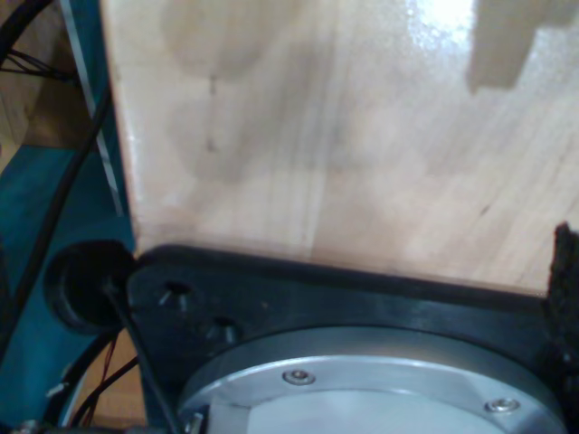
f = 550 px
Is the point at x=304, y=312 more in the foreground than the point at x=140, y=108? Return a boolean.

false

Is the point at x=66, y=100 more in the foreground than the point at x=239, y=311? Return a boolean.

false

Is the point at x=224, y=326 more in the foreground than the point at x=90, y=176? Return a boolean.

true

